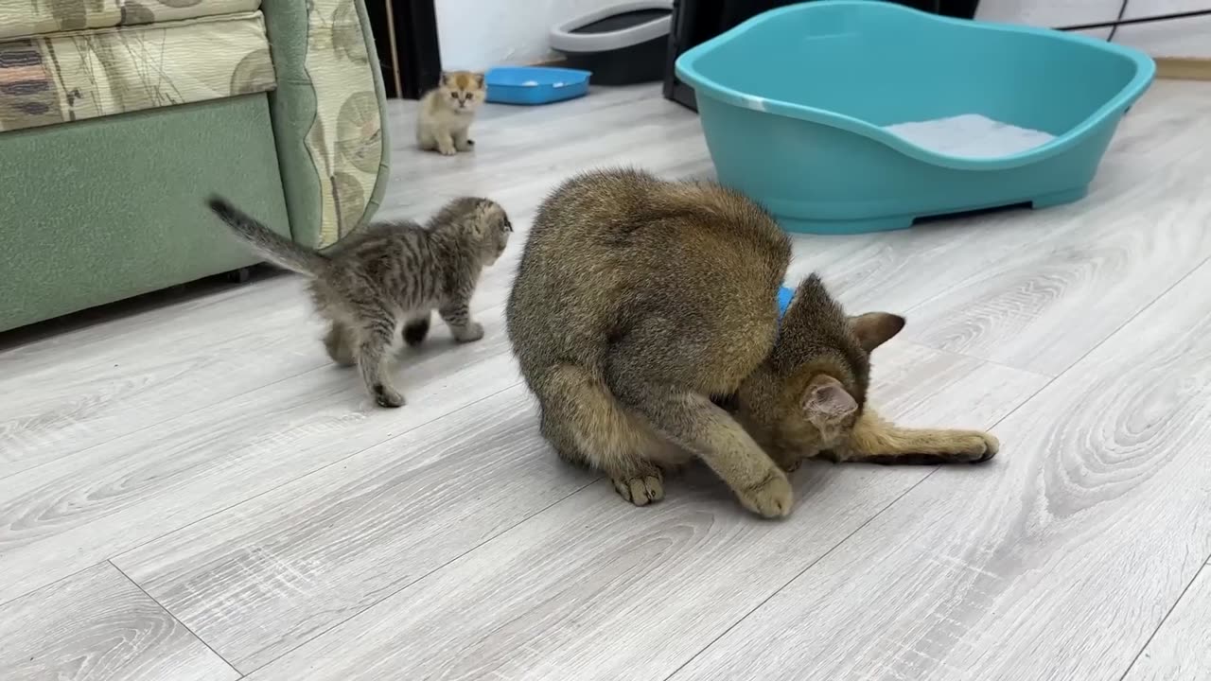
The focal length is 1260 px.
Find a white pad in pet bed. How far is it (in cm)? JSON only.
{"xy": [970, 136], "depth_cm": 177.0}
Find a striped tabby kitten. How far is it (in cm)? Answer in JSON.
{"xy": [389, 279], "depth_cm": 118.4}
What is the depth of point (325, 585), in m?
0.924
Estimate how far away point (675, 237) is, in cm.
95.5
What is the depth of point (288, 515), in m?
0.996
